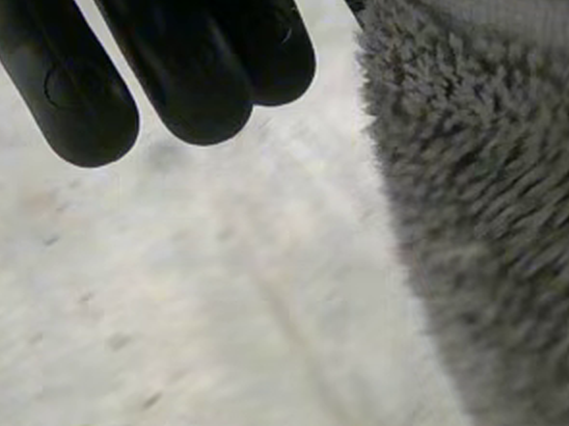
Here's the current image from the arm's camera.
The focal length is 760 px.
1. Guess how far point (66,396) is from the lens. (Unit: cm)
Looks like 61.9 centimetres.
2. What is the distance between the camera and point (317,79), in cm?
Maybe 88.2 centimetres.
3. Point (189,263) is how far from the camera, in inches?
Somewhere near 27.8 inches.
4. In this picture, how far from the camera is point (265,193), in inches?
That's 30.1 inches.
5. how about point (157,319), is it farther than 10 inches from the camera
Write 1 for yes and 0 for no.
1
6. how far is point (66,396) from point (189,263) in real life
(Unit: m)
Just about 0.159 metres.
